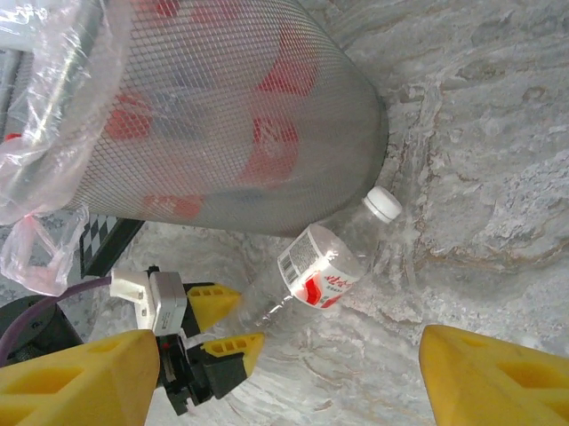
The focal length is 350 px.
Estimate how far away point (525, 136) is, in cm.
27.0
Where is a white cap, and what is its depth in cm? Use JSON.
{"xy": [380, 201], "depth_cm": 29.6}
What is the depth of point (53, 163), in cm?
16.9
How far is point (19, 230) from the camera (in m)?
0.203
